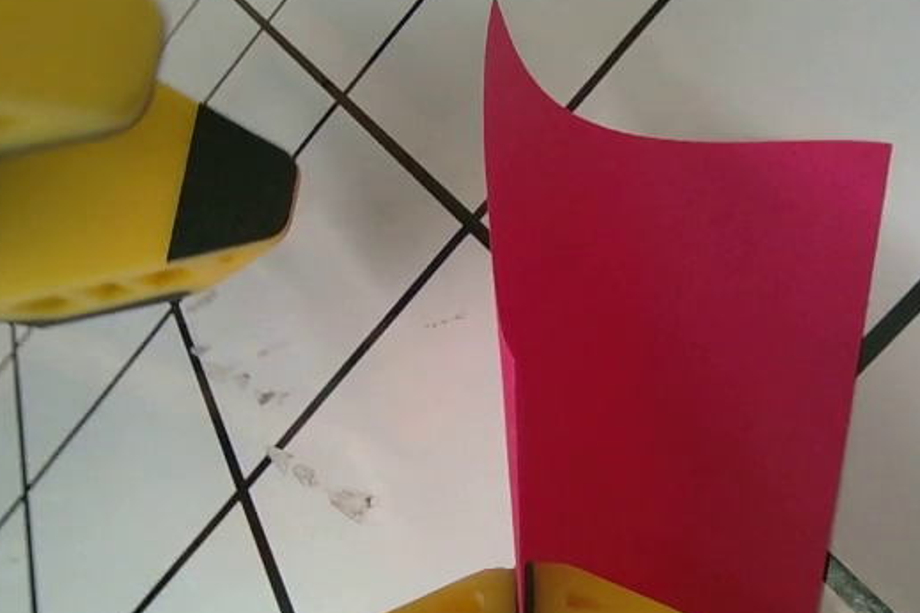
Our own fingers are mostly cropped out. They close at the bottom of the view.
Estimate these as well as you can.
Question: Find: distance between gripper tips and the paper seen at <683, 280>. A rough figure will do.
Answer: 7 cm.

